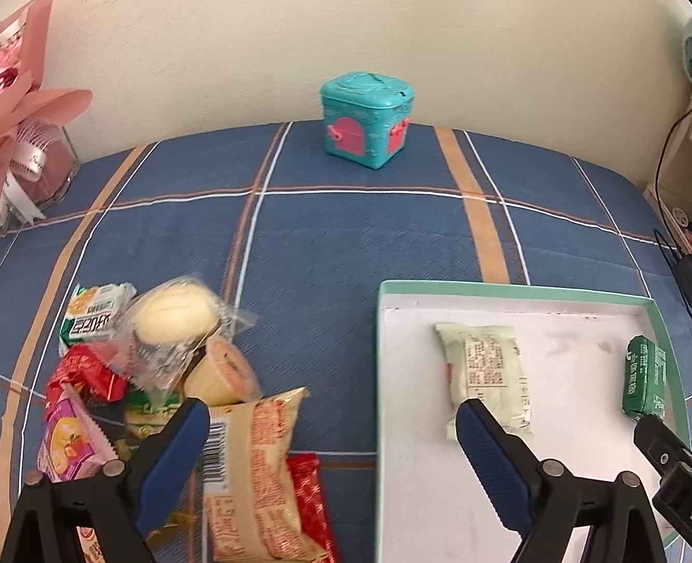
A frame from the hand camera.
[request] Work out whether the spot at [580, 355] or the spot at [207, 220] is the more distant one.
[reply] the spot at [207, 220]
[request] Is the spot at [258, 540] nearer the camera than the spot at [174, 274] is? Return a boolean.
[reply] true
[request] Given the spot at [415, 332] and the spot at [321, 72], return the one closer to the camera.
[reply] the spot at [415, 332]
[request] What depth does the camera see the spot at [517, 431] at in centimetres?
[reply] 15.8cm
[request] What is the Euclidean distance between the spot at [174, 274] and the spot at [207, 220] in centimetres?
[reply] 6.2cm
